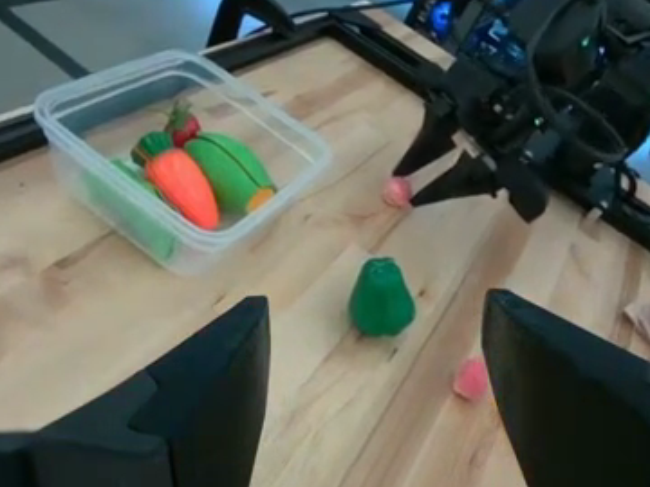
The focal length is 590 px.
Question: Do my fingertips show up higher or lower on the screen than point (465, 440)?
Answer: Higher.

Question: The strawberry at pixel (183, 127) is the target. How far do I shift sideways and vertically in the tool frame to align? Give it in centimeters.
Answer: Left 12.5 centimeters and down 4.1 centimeters.

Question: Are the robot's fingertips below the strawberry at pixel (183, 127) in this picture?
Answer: Yes.

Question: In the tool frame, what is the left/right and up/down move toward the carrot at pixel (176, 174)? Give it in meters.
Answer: Left 0.117 meters and down 0.062 meters.

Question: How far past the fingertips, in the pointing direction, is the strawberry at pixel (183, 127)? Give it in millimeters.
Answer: 388 millimeters.

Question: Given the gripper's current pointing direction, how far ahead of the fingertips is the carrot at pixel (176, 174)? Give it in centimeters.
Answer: 32.0 centimeters.

